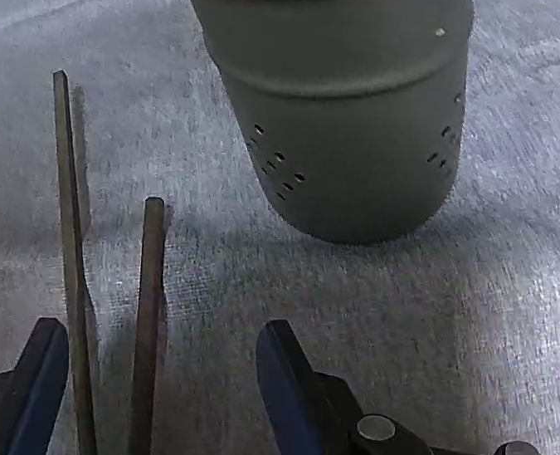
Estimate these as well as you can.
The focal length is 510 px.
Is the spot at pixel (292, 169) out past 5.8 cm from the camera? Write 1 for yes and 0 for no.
1

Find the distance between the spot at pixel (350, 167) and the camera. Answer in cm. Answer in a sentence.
The distance between the lens and the spot at pixel (350, 167) is 13.4 cm.

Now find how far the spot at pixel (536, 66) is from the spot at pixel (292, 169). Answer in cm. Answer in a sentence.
The actual distance between the spot at pixel (292, 169) and the spot at pixel (536, 66) is close to 13.4 cm.

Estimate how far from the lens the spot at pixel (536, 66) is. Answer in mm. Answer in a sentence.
The distance between the lens and the spot at pixel (536, 66) is 195 mm.

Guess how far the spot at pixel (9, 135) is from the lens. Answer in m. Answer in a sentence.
The distance from the camera to the spot at pixel (9, 135) is 0.233 m.

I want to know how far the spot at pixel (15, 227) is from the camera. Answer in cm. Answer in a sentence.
Seen from the camera, the spot at pixel (15, 227) lies at a depth of 19.8 cm.

